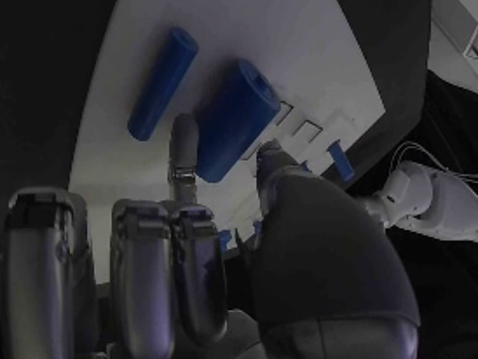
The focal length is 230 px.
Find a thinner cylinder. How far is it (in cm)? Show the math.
Location: (163, 81)
Edge pixels: (133, 135), (187, 34)
Apparent span = √((187 − 133)² + (135 − 34)²) = 115 px
Actual span ≈ 4.7 cm
Depth = focal length × actual span ÷ apparent span = 230 × 4.7 ÷ 115 = 9.4 cm
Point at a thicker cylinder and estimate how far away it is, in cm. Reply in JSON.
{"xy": [238, 117], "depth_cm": 11.9}
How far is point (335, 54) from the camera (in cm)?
16.0
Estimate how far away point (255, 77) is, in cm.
12.0
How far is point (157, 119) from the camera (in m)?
0.109
